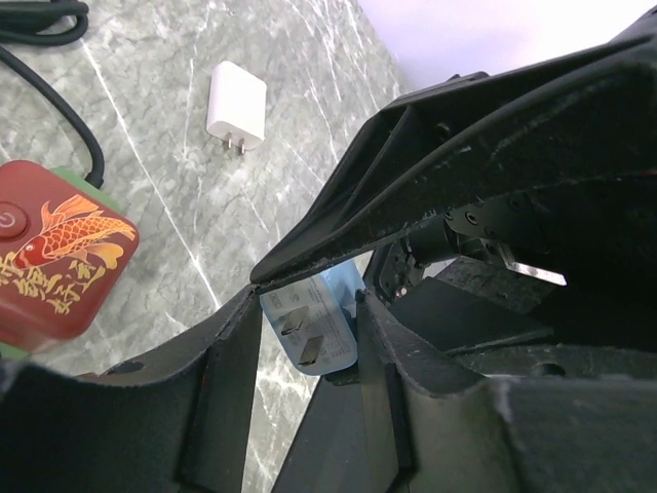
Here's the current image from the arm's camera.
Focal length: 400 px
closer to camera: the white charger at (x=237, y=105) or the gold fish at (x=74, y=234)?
the gold fish
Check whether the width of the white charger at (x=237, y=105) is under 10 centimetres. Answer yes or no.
yes
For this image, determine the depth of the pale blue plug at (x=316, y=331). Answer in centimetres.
14.2 centimetres
